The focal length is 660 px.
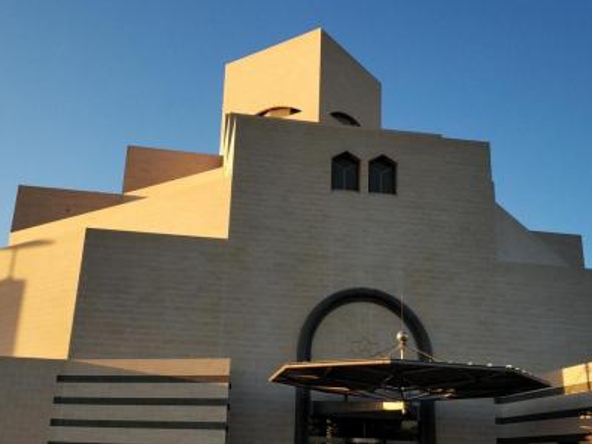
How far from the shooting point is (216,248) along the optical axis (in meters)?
36.8

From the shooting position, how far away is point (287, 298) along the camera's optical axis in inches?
1437

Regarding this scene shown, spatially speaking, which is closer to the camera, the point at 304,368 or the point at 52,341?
the point at 304,368

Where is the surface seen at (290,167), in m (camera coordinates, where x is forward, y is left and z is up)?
(39.32, 0.36, 3.24)

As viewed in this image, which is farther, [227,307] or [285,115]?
[285,115]

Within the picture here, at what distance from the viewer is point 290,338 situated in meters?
35.8

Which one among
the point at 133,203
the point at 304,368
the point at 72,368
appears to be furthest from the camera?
the point at 133,203

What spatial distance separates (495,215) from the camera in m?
42.2

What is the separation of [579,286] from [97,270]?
27.5 meters

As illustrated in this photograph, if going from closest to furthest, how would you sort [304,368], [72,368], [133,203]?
[304,368], [72,368], [133,203]

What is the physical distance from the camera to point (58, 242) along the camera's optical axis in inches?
1563

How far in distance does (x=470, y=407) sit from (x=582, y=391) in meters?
8.29

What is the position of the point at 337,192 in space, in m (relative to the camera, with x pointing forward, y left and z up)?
(39.25, -2.48, 1.73)

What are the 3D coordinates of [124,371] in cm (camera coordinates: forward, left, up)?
(3356, 872, -761)

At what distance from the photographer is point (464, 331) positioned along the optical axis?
3698cm

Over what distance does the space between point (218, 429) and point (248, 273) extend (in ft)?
28.5

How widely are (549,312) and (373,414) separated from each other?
12.3 metres

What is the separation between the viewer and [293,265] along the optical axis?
122ft

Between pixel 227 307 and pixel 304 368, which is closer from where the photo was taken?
pixel 304 368

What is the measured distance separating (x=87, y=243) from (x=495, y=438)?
24.6m

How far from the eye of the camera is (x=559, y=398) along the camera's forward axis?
1208 inches

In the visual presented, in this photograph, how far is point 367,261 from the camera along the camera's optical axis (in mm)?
37868

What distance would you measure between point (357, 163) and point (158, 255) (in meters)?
13.2
